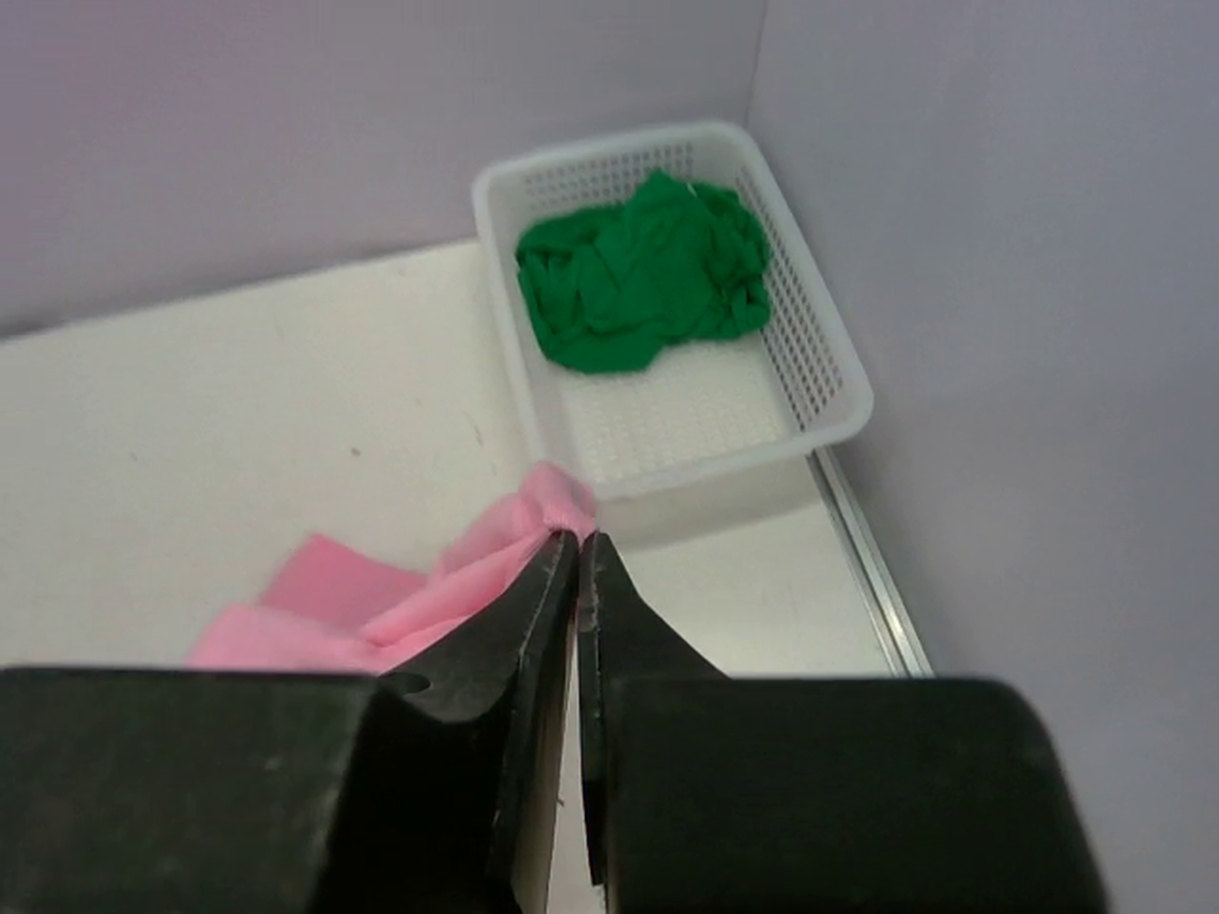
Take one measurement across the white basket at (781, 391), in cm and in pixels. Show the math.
True span ≈ 26.8 cm
Opposite edges: (505, 346), (816, 264)
Apparent span = √((816 − 505)² + (346 − 264)²) = 322 px
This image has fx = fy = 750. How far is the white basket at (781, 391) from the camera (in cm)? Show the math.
Depth = focal length × true span / apparent span = 750 × 26.8 / 322 = 62.4 cm
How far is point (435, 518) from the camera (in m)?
0.645
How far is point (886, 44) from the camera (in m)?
0.474
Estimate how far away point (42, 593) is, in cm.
62.7
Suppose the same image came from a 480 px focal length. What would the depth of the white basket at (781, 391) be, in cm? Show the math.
Depth = focal length × true span / apparent span = 480 × 26.8 / 322 = 40.0 cm
